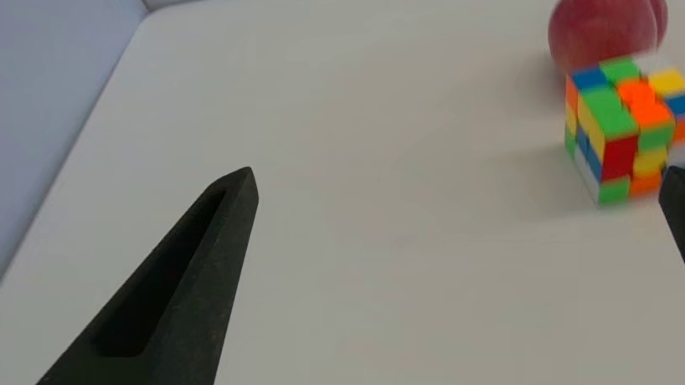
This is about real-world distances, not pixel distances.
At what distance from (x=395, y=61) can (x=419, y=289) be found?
21.3 centimetres

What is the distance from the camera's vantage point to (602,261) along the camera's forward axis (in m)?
0.27

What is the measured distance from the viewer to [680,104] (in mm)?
255

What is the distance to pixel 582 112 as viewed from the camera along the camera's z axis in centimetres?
28.3

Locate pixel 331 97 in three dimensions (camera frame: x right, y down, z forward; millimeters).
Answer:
(-7, -74, 433)

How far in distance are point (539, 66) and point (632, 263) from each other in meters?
0.18

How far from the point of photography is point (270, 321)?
0.32 metres

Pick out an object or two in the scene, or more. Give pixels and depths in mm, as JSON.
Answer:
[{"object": "peach", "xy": [608, 17], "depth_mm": 300}]

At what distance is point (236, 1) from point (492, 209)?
1.257 ft

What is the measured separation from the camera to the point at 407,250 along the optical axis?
0.32 metres

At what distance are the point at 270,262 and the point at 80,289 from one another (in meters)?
0.13

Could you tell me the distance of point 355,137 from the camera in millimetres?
394

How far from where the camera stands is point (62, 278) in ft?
1.27

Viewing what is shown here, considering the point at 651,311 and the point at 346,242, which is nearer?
the point at 651,311

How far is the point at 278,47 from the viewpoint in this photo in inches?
19.72

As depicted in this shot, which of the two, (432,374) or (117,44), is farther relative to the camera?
(117,44)

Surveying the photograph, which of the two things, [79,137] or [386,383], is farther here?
[79,137]

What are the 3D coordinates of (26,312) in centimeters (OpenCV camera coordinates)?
(-20.0, 7.8, 37.7)
